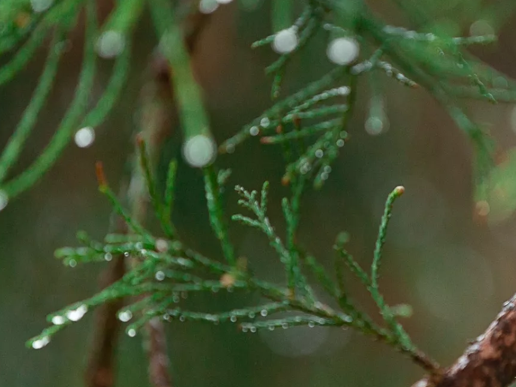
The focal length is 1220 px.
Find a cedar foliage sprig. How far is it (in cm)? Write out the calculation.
Location: (233, 270)
Endpoints: (58, 251), (408, 309)
Size in pixels = √((408 − 58)² + (309 − 251)²) = 355 px
True size ≈ 9.0 cm
Depth = focal length × true size / size in pixels = 1220 × 9.0 / 355 = 30.9 cm
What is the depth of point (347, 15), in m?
0.411
